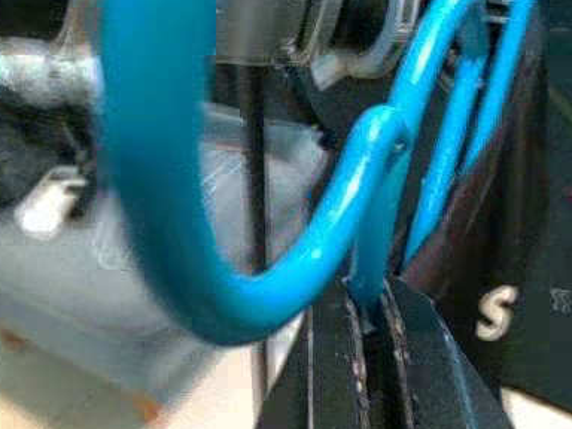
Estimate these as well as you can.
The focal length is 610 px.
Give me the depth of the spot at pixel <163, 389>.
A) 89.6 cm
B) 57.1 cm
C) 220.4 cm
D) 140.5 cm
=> A) 89.6 cm
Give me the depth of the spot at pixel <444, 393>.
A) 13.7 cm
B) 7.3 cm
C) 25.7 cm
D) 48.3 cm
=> B) 7.3 cm
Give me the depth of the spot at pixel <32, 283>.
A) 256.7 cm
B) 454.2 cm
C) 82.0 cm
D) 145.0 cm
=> C) 82.0 cm
